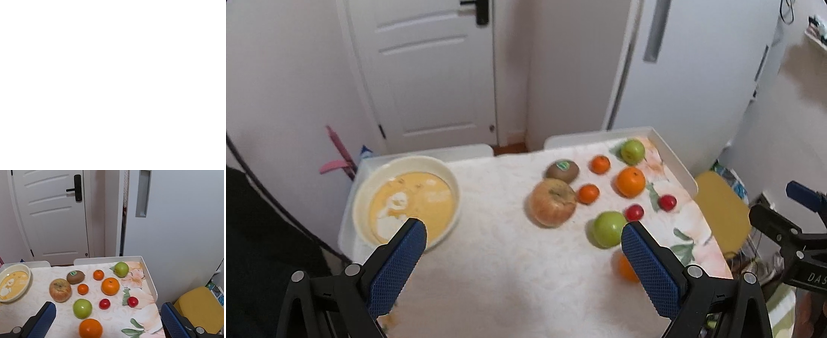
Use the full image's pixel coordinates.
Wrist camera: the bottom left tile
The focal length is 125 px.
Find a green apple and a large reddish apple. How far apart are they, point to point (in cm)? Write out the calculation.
Green apple: at (82, 307), depth ≈ 31.1 cm
Large reddish apple: at (60, 290), depth ≈ 33.8 cm
Offset in the image plane ≈ 8.3 cm
Depth offset = 33.8 - 31.1 = 2.7 cm
Distance = √(offset in the image plane² + depth offset²) = √(8.3² + 2.7²) = 8.7 cm
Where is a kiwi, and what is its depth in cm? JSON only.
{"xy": [75, 277], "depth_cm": 41.0}
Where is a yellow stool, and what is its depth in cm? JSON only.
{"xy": [202, 309], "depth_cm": 64.5}
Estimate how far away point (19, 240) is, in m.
1.164
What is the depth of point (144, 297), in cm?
38.2
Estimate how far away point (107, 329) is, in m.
0.308
